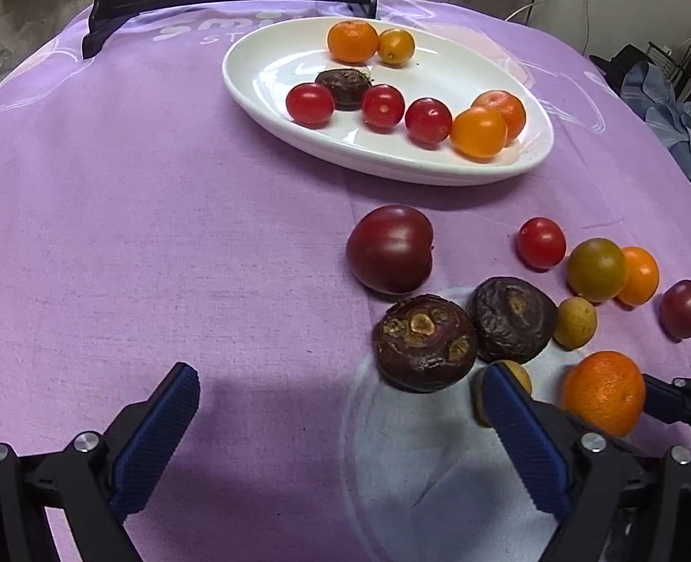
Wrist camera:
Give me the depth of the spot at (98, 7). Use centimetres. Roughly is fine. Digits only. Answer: 26
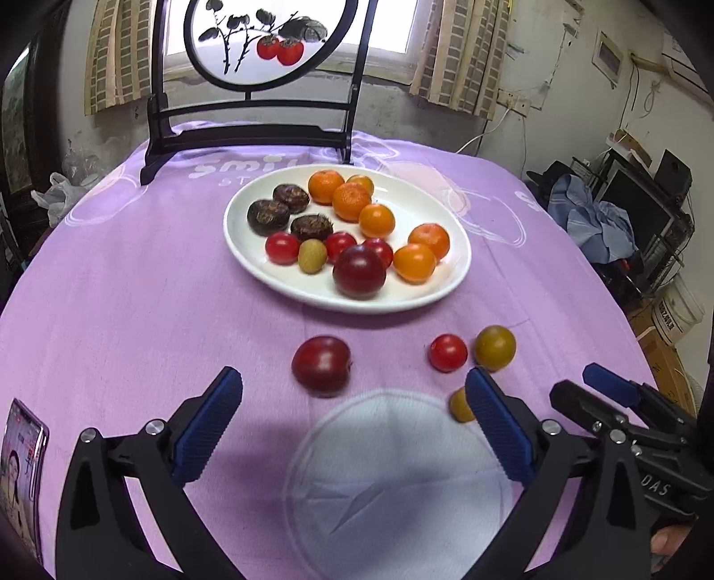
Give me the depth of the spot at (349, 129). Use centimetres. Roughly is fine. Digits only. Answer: 39
